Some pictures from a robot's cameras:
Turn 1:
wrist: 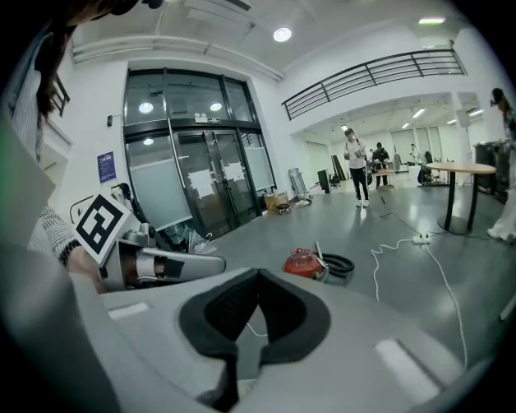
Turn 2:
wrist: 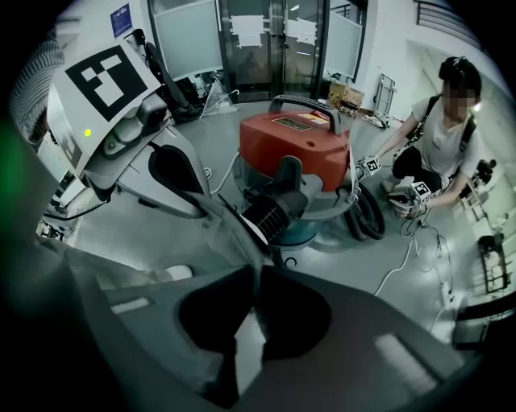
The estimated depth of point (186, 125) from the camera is 1.3 m.
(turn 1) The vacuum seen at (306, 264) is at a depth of 0.7 m.
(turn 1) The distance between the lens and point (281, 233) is 2.1 m.
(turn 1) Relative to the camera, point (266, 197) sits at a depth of 3.4 m.
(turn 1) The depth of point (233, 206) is 2.9 m.
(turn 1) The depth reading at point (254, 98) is 3.3 m.
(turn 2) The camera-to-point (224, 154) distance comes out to 0.9 m.
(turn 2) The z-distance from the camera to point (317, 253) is 0.5 m.
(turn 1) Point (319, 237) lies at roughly 1.6 m from the camera.
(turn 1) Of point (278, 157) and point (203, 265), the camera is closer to point (203, 265).
